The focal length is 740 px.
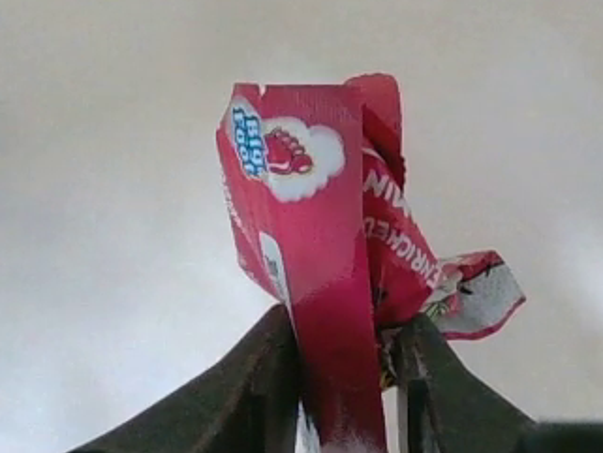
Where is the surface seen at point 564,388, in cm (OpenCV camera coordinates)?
(9.4, 5.8, 25.4)

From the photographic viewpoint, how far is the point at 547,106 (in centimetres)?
26.8

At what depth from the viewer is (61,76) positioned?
233 millimetres

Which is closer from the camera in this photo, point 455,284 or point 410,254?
point 410,254

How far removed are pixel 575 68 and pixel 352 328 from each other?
0.667 ft

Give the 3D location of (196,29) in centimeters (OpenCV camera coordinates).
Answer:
(-3.3, -6.4, 24.4)

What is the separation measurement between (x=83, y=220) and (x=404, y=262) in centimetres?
13.5

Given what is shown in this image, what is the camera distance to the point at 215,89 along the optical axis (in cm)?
24.2

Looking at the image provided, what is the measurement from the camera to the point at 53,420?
0.719ft

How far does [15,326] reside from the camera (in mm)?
220

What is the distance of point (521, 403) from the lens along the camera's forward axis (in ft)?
0.820

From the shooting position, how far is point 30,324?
0.726 feet

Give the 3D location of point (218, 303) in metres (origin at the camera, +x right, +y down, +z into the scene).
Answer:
(-0.025, 0.024, 0.233)

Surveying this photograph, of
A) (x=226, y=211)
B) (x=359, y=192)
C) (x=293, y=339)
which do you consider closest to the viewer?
(x=359, y=192)

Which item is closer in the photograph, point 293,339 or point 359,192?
point 359,192

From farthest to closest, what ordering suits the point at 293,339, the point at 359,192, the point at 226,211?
the point at 226,211, the point at 293,339, the point at 359,192

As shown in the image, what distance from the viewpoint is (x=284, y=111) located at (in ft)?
0.339

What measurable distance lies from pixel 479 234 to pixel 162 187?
0.355ft

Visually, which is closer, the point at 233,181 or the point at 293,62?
the point at 233,181

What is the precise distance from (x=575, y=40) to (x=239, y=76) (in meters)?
0.131

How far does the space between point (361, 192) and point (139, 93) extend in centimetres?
15.1

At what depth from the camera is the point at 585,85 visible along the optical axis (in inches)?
10.76

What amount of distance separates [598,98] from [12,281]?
21.4cm
